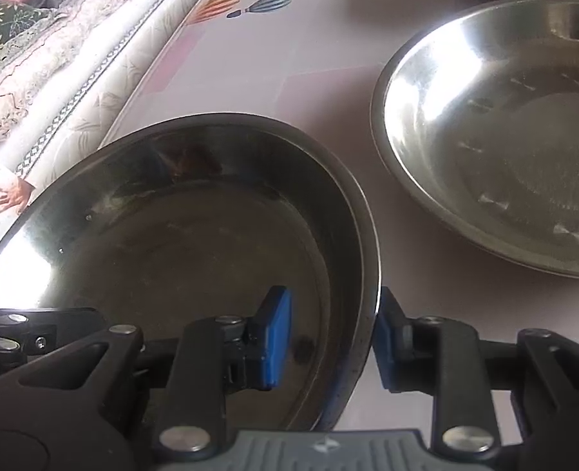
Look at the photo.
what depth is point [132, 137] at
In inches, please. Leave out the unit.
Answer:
8.5
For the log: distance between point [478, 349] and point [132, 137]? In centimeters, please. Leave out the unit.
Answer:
18.4
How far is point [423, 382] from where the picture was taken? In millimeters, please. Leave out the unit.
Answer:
96
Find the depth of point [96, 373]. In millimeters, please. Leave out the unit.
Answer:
75
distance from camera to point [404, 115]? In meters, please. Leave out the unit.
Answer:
0.217
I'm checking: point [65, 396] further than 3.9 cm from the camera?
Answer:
Yes.
